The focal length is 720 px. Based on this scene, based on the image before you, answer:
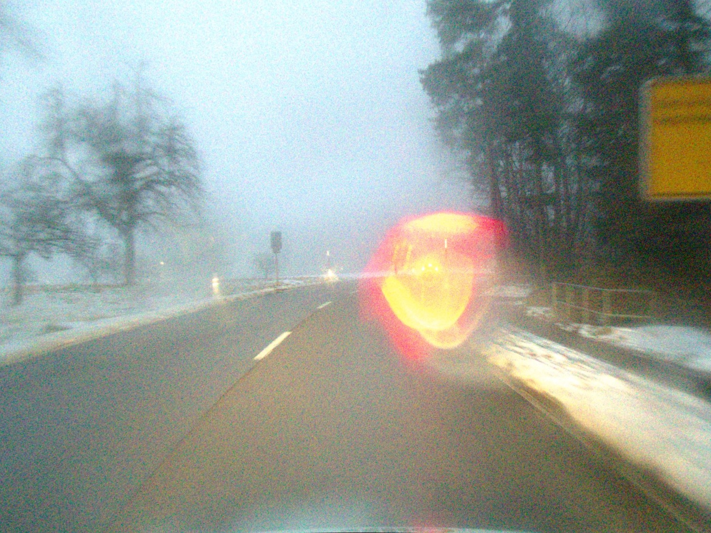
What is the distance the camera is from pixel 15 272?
1015 inches

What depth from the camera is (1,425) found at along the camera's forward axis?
269 inches

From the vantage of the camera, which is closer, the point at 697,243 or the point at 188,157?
the point at 697,243

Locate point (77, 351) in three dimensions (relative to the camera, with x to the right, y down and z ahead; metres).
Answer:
(-4.83, 1.40, 12.49)

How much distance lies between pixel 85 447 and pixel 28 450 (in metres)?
0.49

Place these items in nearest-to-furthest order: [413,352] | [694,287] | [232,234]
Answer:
1. [413,352]
2. [694,287]
3. [232,234]

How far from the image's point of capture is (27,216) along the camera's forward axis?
1026 inches

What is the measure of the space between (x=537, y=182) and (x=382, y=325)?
23393mm

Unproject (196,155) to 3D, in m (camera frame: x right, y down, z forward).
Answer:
(-9.53, -6.35, 42.98)

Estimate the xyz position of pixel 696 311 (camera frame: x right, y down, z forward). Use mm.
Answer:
(6918, 866, 14535)

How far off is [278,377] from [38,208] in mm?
19033

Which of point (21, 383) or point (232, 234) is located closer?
point (21, 383)

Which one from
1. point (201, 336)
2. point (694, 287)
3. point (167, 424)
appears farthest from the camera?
point (694, 287)

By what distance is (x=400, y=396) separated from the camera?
328 inches

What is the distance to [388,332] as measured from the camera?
617 inches

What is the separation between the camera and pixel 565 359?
10457 millimetres

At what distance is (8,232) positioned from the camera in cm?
2640

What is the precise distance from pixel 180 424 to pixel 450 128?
115 feet

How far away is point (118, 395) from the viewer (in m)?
8.29

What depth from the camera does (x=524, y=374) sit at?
31.3 feet

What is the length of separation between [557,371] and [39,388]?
258 inches

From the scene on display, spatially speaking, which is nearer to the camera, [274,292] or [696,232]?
[696,232]

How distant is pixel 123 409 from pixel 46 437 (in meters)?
1.18
